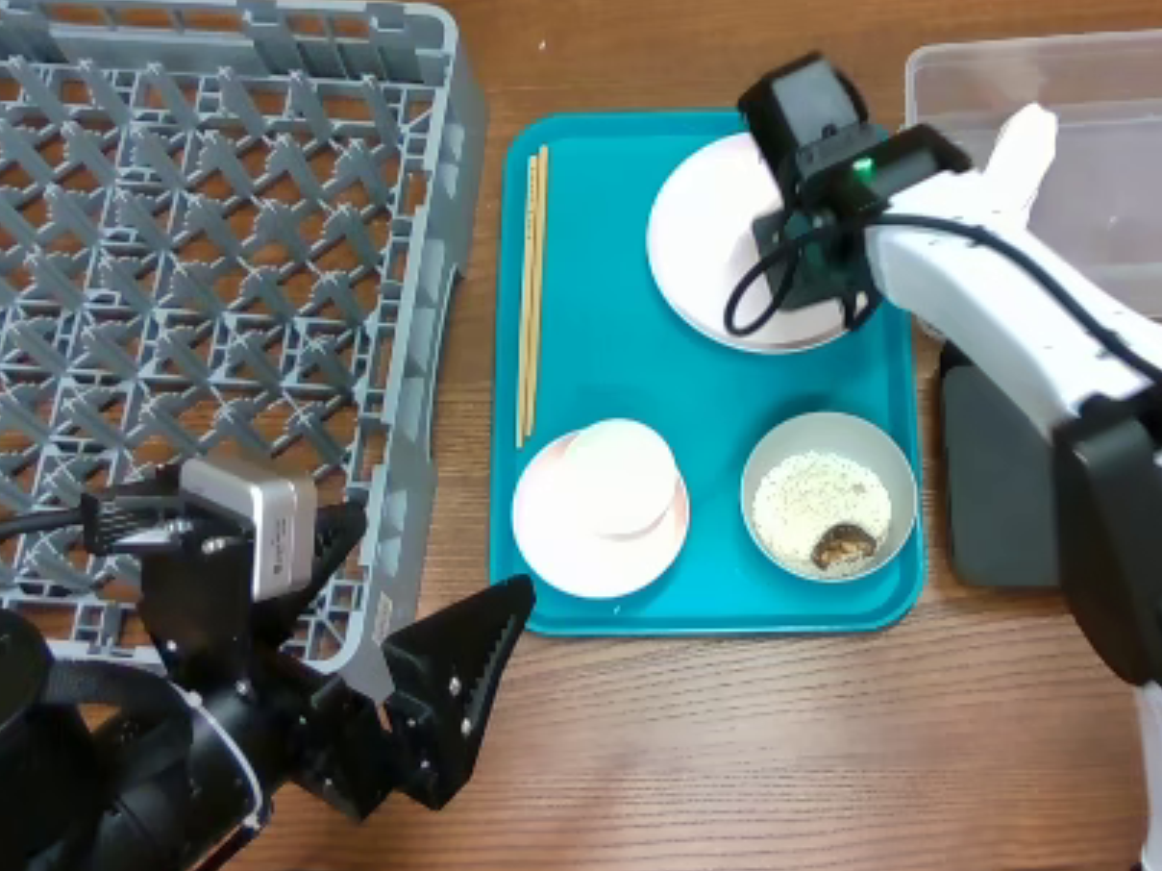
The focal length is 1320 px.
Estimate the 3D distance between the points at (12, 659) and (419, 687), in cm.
12.6
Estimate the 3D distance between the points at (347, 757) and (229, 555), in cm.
11.0
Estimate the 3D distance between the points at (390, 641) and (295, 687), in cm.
3.4
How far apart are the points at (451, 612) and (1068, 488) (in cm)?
24.8
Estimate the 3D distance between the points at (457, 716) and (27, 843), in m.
0.15
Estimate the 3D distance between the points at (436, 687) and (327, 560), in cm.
12.9
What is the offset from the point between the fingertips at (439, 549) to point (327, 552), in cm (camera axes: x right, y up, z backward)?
-5.0, -0.3, -1.8
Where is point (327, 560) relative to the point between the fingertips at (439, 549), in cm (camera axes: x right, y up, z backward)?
-5.0, -0.7, -1.7
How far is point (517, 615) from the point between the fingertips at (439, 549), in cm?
5.5
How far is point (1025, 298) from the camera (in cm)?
57.6
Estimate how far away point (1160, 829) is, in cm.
66.1
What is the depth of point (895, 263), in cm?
64.9
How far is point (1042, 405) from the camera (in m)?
0.57
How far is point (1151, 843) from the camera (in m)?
0.68
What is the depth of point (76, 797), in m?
0.38
